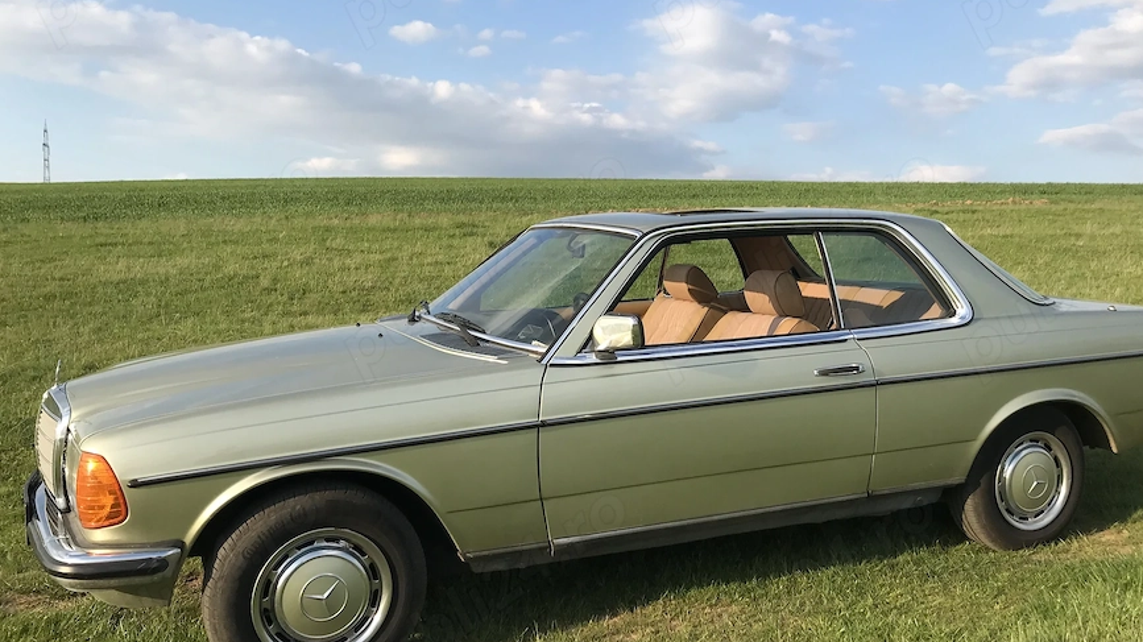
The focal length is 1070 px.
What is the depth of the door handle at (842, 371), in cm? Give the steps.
Edges: (814, 373), (864, 368)
Real size ≈ 17.3 cm
Size in the image = sqrt((864 - 814)^2 + (373 - 368)^2) = 50 px
Depth = focal length * real size / size in the image = 1070 * 17.3 / 50 = 370.2 cm
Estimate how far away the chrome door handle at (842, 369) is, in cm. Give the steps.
Edges: (814, 374), (864, 368)
Real size ≈ 17.3 cm
Size in the image = sqrt((864 - 814)^2 + (374 - 368)^2) = 50 px
Depth = focal length * real size / size in the image = 1070 * 17.3 / 50 = 370.2 cm
